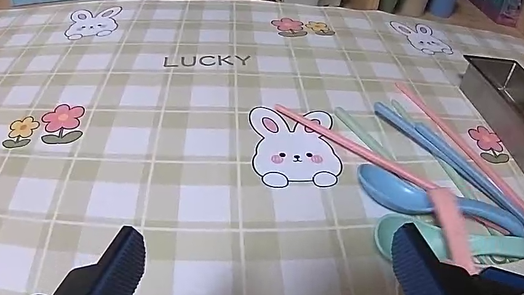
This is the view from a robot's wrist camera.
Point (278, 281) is 0.0 centimetres above the tabletop.
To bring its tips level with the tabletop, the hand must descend 9.9 centimetres.
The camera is 21.0 centimetres above the tabletop.
